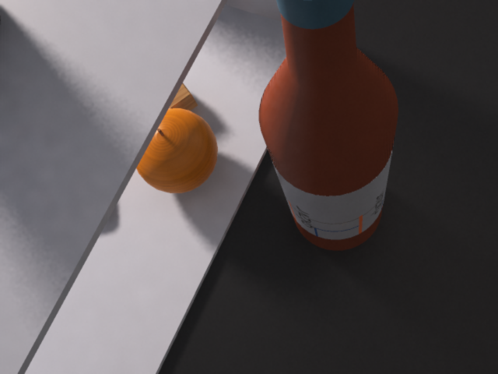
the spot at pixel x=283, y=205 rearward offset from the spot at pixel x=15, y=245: 7.7 in
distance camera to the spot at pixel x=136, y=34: 12.6 in
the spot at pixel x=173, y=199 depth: 19.6 in
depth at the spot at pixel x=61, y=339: 18.7 in
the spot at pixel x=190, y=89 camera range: 21.0 in
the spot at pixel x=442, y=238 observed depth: 17.8 in
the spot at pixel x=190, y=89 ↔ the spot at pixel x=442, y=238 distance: 10.5 in
